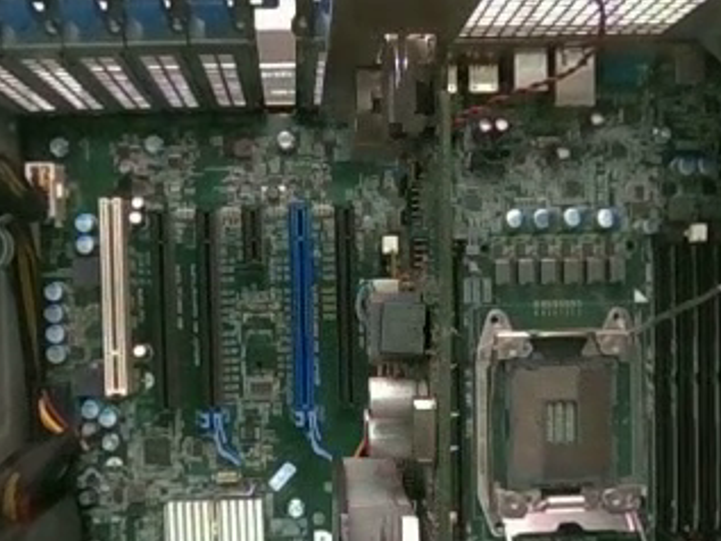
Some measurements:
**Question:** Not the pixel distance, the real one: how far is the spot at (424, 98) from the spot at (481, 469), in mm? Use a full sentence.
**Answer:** distance from the spot at (424, 98) to the spot at (481, 469) is roughly 292mm

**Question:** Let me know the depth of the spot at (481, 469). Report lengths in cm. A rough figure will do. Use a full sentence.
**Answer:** The distance from the camera to the spot at (481, 469) is 40cm.

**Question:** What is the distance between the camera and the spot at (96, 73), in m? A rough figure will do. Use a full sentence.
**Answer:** The estimated depth of the spot at (96, 73) from the camera is 0.33m.

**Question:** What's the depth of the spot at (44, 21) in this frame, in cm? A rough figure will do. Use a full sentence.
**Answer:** Measured from the camera, the spot at (44, 21) is 29cm away.

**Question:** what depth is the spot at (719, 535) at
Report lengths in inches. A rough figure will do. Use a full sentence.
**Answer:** From where the picture was taken, the spot at (719, 535) is about 16in away.

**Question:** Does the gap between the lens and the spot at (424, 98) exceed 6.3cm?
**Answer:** yes

